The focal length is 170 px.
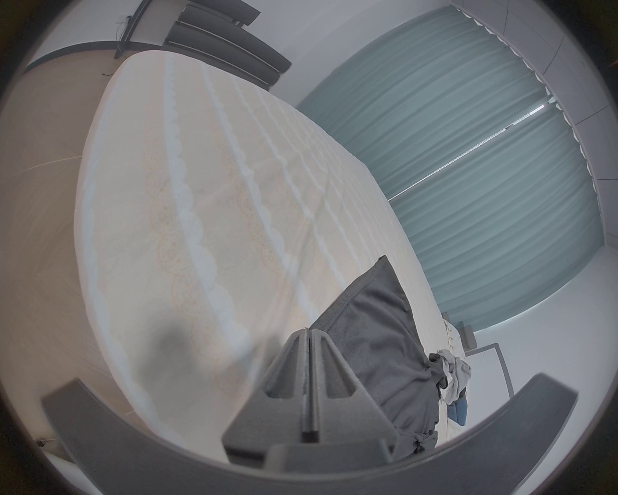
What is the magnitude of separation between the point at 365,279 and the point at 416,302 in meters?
0.407

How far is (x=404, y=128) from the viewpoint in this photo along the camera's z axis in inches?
48.25

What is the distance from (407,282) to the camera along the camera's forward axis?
50.3 cm

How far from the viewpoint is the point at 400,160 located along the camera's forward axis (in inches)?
52.49

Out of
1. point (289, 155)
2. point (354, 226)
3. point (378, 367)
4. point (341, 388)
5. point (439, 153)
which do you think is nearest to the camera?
point (341, 388)

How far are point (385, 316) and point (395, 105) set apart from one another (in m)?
1.900

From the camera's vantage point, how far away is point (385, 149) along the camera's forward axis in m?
1.383

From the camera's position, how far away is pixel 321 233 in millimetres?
229

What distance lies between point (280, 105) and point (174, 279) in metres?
0.525

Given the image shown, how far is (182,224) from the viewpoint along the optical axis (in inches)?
4.01

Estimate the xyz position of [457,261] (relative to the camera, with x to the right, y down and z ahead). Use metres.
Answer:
(1.393, 0.135, 1.225)

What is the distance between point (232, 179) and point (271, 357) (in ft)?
0.532

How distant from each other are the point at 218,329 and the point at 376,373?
0.660 ft

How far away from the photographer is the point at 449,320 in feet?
4.336

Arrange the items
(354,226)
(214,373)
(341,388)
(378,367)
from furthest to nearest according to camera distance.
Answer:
(354,226), (378,367), (214,373), (341,388)

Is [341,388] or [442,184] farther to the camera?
[442,184]

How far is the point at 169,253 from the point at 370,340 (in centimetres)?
23.7

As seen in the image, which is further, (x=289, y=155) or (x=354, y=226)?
(x=354, y=226)

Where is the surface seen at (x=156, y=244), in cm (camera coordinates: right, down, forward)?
(-9.8, -0.2, 8.4)

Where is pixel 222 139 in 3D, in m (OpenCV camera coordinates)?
(-0.101, -0.127, 0.163)

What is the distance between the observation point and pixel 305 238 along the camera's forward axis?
0.199 meters

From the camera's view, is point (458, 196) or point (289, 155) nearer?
point (289, 155)

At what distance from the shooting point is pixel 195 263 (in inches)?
3.91
